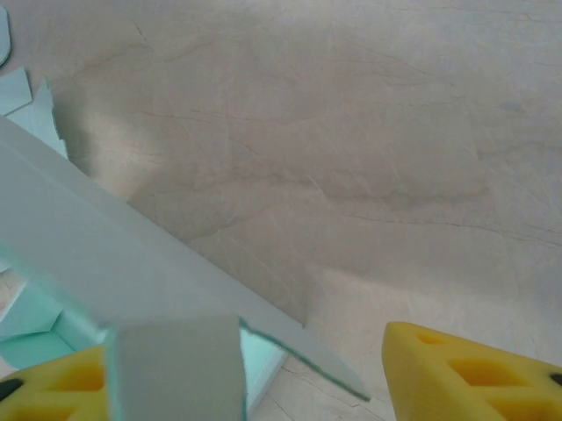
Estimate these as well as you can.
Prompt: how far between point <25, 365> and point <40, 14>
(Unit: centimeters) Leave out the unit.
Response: 29.9

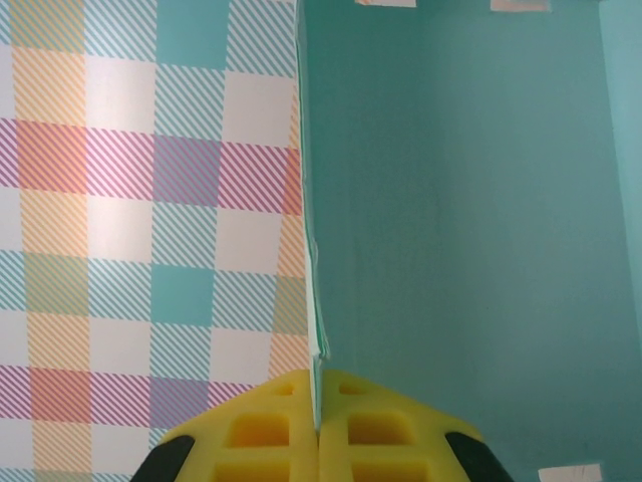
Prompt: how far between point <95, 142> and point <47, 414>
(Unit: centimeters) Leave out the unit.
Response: 42.0

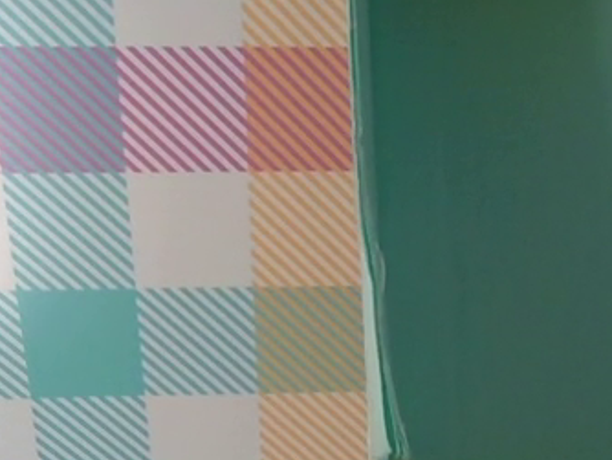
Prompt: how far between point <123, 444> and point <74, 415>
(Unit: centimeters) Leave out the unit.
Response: 4.5

